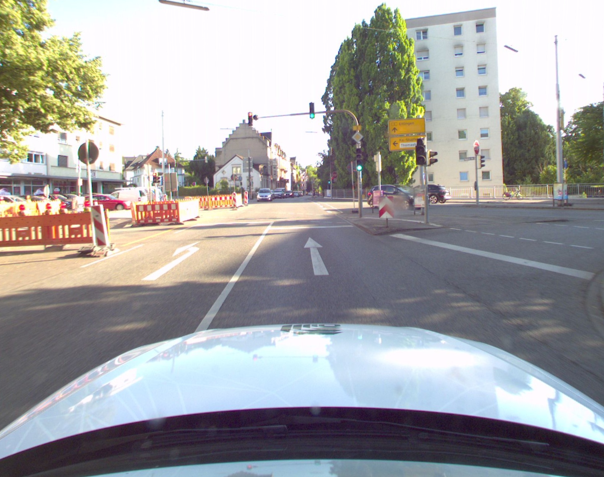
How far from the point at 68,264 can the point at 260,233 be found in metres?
5.89

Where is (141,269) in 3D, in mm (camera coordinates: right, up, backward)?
(-3248, -584, -7625)

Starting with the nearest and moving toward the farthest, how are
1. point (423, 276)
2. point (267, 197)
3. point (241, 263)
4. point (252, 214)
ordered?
point (423, 276)
point (241, 263)
point (252, 214)
point (267, 197)

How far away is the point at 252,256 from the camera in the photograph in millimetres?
8627

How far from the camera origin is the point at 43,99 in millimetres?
10968

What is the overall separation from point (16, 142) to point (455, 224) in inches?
705

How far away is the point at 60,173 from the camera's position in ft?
140

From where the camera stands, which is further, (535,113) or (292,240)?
(535,113)

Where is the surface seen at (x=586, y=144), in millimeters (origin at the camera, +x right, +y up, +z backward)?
(23456, 7652, -29080)

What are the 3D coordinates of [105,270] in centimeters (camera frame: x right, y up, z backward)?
(-406, -62, -777)

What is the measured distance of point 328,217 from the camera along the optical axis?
1888 cm

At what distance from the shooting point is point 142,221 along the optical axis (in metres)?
17.8

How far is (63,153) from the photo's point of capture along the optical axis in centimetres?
4298

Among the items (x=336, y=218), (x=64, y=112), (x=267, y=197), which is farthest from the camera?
(x=267, y=197)

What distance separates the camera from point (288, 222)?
17.0 meters

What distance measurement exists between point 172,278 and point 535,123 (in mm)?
84036

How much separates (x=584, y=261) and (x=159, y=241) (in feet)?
36.3

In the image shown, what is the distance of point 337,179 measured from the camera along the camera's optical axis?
50.8 m

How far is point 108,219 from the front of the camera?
9292mm

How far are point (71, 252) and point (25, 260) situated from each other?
3.87ft

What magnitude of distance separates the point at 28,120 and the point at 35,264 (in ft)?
26.7

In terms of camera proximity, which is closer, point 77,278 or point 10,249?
point 77,278
